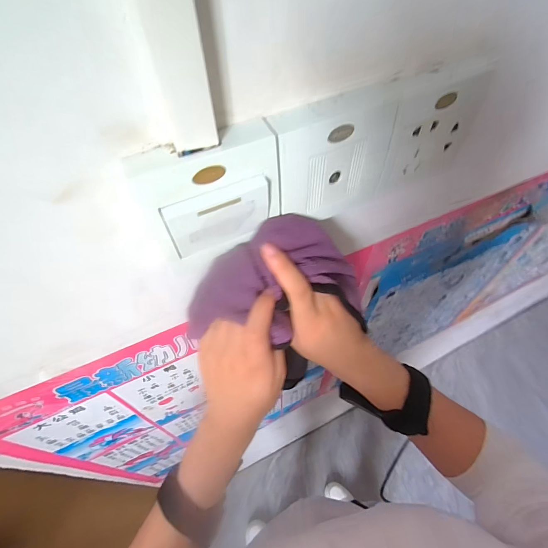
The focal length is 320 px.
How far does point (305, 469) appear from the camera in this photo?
127.1 centimetres

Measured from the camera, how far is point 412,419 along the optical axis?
1.007 feet

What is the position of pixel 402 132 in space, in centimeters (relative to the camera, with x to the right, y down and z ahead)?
(9.2, -10.1, 23.1)

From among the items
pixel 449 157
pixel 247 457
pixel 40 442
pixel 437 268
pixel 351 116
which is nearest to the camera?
pixel 351 116

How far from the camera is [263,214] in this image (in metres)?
0.224

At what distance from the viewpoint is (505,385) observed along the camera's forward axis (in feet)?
4.517

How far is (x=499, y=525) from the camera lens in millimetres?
265

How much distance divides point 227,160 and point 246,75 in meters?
0.046

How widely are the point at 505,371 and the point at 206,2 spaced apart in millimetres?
1716

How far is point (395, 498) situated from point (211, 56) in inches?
55.83

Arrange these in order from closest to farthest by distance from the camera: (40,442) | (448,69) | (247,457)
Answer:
1. (448,69)
2. (40,442)
3. (247,457)

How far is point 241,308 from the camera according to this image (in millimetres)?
237

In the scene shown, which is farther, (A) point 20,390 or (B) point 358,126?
(A) point 20,390

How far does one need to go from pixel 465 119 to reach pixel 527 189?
0.315m

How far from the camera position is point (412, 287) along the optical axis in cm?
53.8

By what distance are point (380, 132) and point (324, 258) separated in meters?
0.099

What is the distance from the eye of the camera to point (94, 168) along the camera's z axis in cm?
18.0

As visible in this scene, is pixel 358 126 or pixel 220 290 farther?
pixel 220 290

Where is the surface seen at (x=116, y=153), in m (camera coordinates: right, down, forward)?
(-0.085, -0.065, 0.175)

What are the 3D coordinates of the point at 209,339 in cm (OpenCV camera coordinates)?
(-5.3, 5.5, 27.1)

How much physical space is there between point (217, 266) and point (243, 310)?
0.125ft

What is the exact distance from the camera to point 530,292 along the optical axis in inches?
57.44

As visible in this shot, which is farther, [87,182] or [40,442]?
[40,442]
